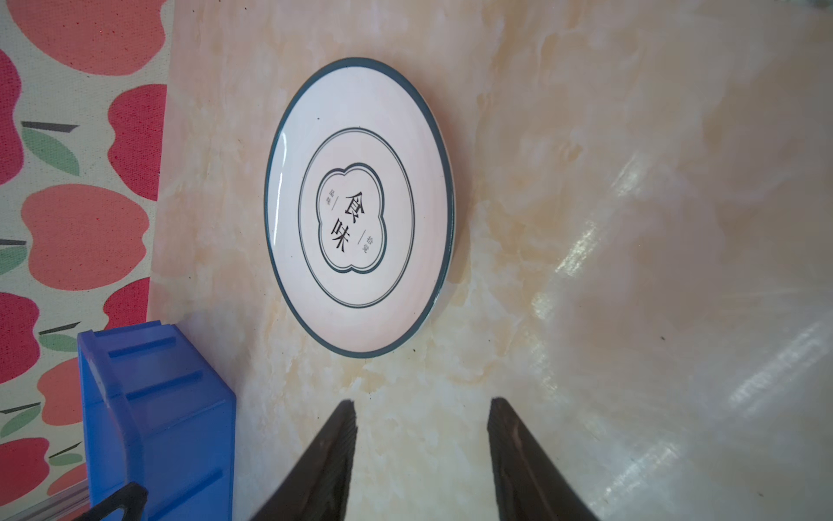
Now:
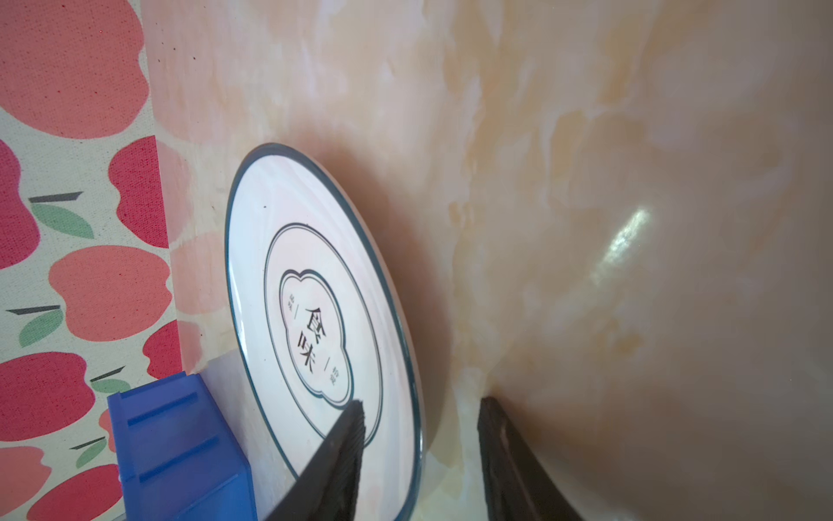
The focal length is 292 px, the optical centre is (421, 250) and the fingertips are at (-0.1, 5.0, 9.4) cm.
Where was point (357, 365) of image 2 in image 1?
[392, 226]
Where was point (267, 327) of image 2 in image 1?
[298, 228]
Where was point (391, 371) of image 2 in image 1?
[426, 215]
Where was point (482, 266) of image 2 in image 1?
[496, 132]
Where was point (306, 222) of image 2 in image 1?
[359, 125]
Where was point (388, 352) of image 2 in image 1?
[426, 201]
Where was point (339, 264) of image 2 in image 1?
[387, 149]
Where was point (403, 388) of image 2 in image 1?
[438, 225]
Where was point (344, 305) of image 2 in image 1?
[386, 182]
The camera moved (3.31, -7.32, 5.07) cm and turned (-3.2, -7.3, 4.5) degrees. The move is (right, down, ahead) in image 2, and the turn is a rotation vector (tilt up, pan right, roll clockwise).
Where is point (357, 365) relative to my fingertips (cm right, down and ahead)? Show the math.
Same point in image 1: (392, 226)
Lens distortion: small
Without the rotation = (392, 226) rotated by (3.2, 7.3, -4.5) degrees = (427, 211)
Shift in y = 211 - 365 = -154 px
Pixels from centre = 211 - 250 = -39 px
Depth = (focal length × move down - pixels from centre × move ahead) / shift = (292 × (-7.32) - (-39) × 5.07) / (-154) = (-2137.44 - (-197.73)) / (-154) = -1939.71 / (-154) = 12.6 cm
Right of the camera ≈ -2.8 cm
Down from the camera ≈ 4.7 cm
From the fingertips = (right, down, depth) - fingertips = (-2.8, 4.7, 12.6) - (-0.1, 5.0, 9.4) = (-2.7, -0.3, 3.2) cm
Is that point where the fingertips would close? no
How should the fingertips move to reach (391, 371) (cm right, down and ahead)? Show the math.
Same point in image 1: (426, 215)
Lens distortion: small
Without the rotation = (426, 215) rotated by (3.2, 7.3, -4.5) degrees = (460, 196)
Shift in y = 196 - 371 = -175 px
Pixels from centre = 196 - 250 = -54 px
Depth = (focal length × move down - pixels from centre × move ahead) / shift = (292 × (-7.32) - (-54) × 5.07) / (-175) = (-2137.44 - (-273.78)) / (-175) = -1863.66 / (-175) = 10.6 cm
Right of the camera ≈ -1.1 cm
Down from the camera ≈ 4.2 cm
From the fingertips = (right, down, depth) - fingertips = (-1.1, 4.2, 10.6) - (-0.1, 5.0, 9.4) = (-1.0, -0.8, 1.2) cm
Is that point where the fingertips would close? no
